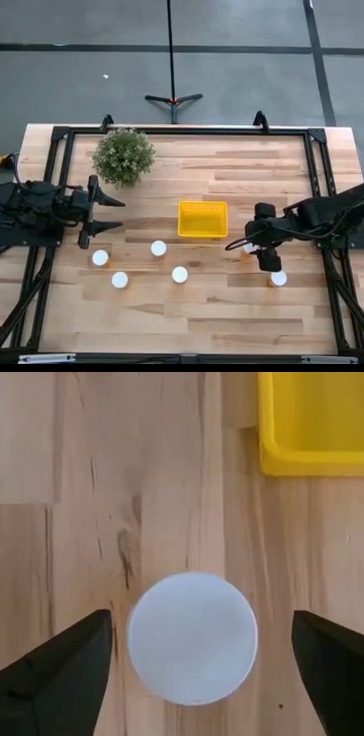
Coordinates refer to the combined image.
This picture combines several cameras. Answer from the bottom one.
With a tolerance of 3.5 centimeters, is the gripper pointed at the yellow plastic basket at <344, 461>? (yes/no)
no
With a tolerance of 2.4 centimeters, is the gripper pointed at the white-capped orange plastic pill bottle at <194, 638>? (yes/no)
yes
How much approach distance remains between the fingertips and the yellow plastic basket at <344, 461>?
approximately 4.9 centimeters
